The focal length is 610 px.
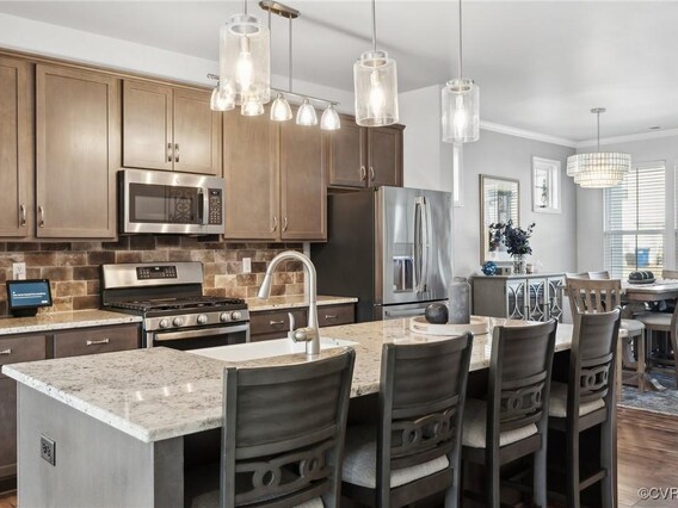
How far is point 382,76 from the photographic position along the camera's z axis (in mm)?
2327

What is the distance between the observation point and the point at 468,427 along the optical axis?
85.4 inches

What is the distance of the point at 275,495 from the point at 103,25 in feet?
10.8

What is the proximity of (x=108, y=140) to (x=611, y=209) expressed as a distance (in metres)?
6.59

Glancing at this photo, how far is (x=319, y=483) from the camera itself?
5.17ft

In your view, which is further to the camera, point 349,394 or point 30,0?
point 30,0

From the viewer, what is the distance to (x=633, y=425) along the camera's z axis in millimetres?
4299

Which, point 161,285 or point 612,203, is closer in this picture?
point 161,285

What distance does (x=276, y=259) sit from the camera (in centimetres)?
222

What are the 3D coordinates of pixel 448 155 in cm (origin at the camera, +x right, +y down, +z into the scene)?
(98, -89, 547)

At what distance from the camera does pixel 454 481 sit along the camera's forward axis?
6.39 ft

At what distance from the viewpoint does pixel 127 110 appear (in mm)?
3788

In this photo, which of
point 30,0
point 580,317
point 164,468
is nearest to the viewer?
point 164,468

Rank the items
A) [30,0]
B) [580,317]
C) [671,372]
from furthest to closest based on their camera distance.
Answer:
1. [671,372]
2. [30,0]
3. [580,317]

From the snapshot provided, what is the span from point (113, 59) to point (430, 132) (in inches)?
106

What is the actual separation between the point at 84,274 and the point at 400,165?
2.88 m

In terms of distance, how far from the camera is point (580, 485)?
250cm

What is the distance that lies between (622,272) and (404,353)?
7.00 meters

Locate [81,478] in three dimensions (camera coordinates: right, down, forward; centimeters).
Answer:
(-70, 61, 164)

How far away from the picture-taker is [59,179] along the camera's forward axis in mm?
3511

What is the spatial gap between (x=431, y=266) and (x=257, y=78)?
308 cm

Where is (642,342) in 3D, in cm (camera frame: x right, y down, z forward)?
(263, 77, 529)

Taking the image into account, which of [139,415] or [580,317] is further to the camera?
[580,317]
